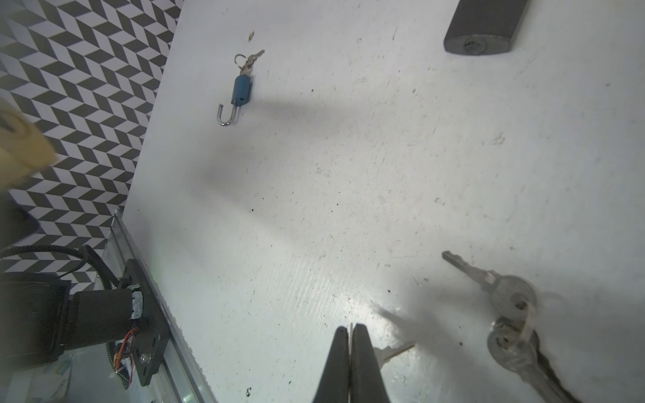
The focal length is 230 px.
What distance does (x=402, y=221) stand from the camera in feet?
0.407

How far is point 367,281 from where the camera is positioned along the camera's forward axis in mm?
131

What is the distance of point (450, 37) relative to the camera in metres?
0.115

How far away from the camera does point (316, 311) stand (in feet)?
0.486

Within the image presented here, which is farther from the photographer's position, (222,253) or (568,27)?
(222,253)

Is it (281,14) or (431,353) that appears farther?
(281,14)

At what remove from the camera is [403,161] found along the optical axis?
0.423 feet

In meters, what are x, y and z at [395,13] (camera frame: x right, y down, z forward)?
(0.032, -0.125, 0.149)

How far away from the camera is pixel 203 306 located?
231 mm

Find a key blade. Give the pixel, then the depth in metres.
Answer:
[394, 350], 0.116 metres

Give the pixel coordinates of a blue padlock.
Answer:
(241, 91)

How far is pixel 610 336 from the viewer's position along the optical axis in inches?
2.99

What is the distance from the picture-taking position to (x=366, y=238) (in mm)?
135

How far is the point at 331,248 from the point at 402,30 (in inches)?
5.53

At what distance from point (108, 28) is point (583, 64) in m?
0.711

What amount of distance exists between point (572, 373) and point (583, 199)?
6.0 cm

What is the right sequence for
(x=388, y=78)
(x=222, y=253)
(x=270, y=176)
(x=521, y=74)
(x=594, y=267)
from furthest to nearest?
(x=222, y=253) > (x=270, y=176) > (x=388, y=78) > (x=521, y=74) > (x=594, y=267)

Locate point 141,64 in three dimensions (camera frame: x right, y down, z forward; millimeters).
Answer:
(-441, -299, 478)

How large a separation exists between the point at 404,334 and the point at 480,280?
0.045m
